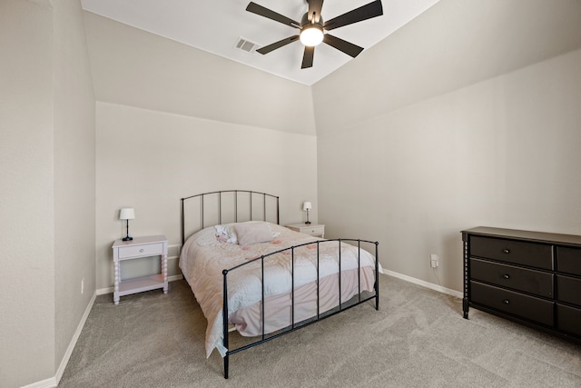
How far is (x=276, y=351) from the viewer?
2068 millimetres

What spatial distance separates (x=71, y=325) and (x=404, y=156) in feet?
14.3

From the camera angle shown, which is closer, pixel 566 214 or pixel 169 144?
pixel 566 214

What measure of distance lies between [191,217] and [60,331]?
7.17 ft

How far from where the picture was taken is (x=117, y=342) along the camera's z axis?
2207 mm

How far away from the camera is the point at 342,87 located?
396 centimetres

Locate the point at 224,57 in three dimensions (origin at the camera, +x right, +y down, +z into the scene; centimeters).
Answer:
(-93, -191, 334)

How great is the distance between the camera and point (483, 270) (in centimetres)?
245

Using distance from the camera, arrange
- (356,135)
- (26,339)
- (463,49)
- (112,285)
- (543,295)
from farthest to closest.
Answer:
(356,135)
(112,285)
(463,49)
(543,295)
(26,339)

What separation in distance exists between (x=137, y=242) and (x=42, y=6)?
8.12 feet

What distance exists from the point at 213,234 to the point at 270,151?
6.75 feet

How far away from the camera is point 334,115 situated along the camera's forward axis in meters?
4.56

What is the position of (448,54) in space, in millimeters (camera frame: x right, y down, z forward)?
(1839, -1612, 2760)

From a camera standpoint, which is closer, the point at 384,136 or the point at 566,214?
the point at 566,214

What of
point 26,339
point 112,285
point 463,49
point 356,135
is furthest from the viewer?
point 356,135

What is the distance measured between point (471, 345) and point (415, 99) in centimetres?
301

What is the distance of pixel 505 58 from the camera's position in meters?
2.53

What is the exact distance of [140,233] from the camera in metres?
3.50

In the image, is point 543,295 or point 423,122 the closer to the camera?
point 543,295

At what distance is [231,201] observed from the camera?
169 inches

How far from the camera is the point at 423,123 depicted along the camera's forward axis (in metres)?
3.39

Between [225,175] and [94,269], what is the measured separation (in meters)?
2.24

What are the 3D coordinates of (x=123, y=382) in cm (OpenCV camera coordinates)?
(-121, 137, 173)
